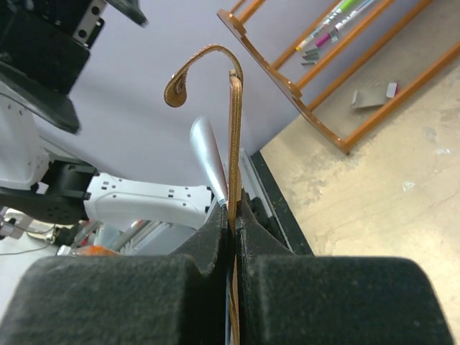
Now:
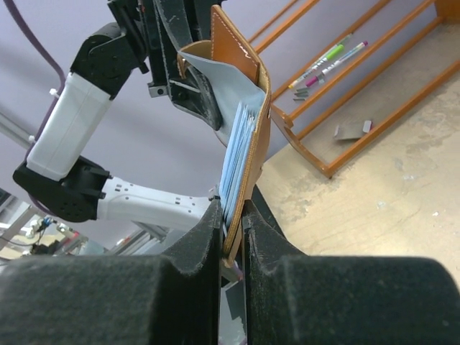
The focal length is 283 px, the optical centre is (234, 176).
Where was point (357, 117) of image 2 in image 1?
[380, 79]
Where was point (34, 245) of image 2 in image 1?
[56, 228]
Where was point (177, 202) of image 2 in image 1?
[171, 195]
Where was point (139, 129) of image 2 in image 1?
[133, 109]
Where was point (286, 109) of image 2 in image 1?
[293, 76]
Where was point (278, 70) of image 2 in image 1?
[284, 30]
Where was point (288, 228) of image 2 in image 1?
[300, 213]
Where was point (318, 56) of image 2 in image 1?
[331, 8]
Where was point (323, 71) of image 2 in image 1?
[337, 26]
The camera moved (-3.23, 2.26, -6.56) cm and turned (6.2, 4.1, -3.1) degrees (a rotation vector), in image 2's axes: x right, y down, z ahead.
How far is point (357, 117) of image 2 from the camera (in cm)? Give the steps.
Match in image 1: (380, 79)
Lens distortion: small
Corrected for the turn = (380, 79) rotated by (-6.2, -4.1, 3.1) degrees = (355, 122)
Disparity in y = 122 - 117 = 5 px, too small to triangulate
Estimated depth: about 66.7 cm
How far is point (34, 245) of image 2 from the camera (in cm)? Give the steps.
Match in image 1: (56, 228)
Lens distortion: small
Corrected for the turn = (56, 228) rotated by (-6.2, -4.1, 3.1) degrees = (18, 253)
Disparity in x = 18 - 34 = -16 px
Pixels from centre = 18 - 234 = -216 px
Depth = (focal length * move right - pixels from centre * move ahead) / disparity = (283 * (-3.23) - (-216) * (-6.56)) / (-16) = (-914.09 - 1416.96) / (-16) = -2331.05 / (-16) = 145.7 cm
